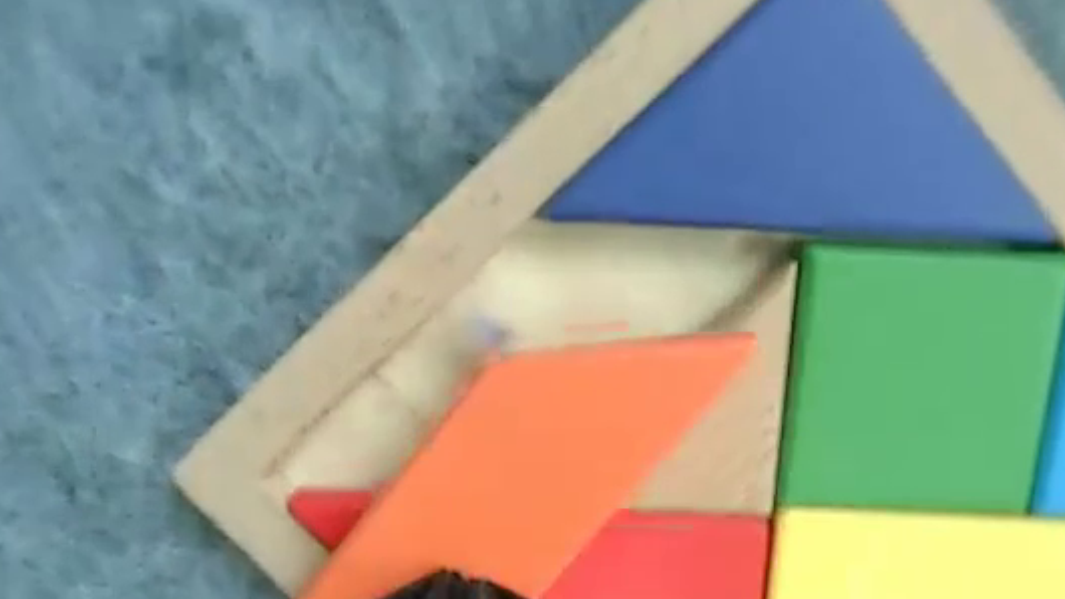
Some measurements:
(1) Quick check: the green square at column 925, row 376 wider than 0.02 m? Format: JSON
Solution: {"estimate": true}
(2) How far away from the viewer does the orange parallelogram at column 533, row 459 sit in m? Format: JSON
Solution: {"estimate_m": 0.123}
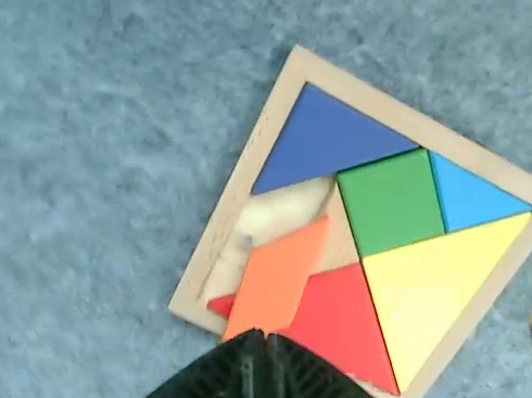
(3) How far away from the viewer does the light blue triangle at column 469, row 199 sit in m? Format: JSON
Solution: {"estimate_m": 0.191}
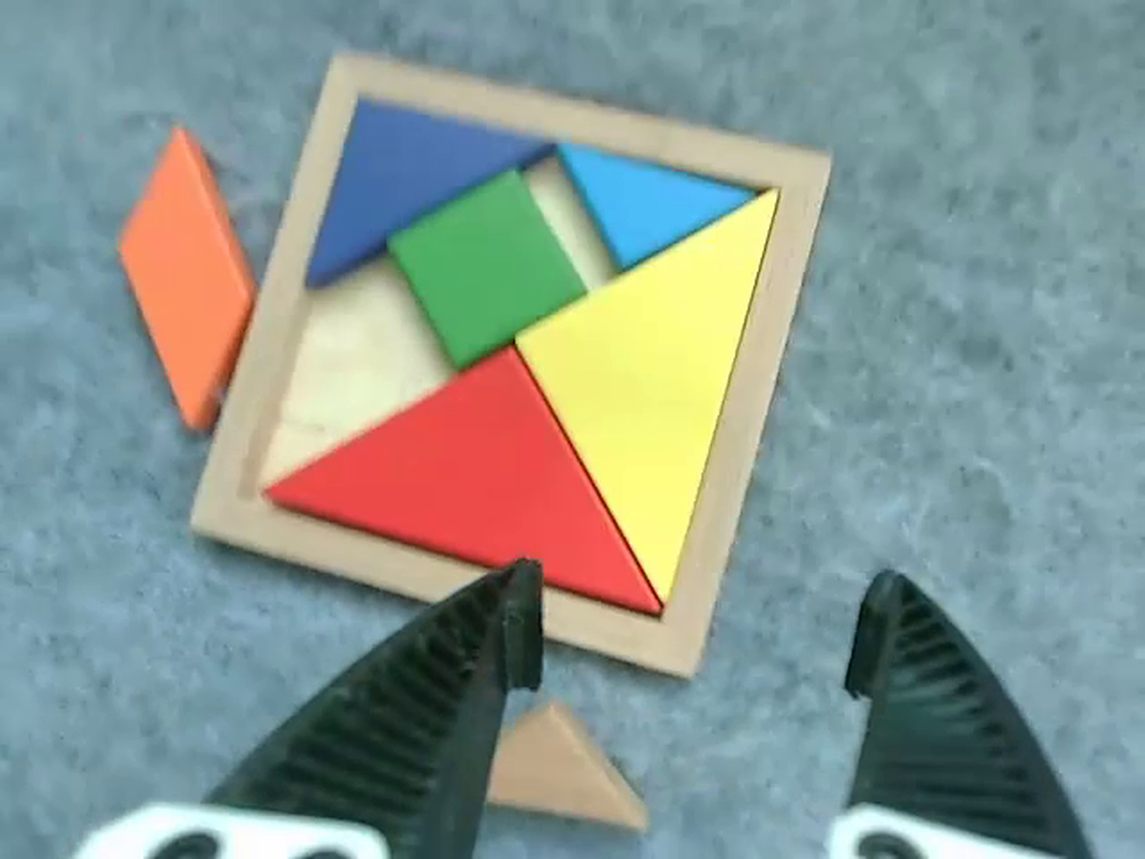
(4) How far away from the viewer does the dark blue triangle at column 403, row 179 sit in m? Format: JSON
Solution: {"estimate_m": 0.189}
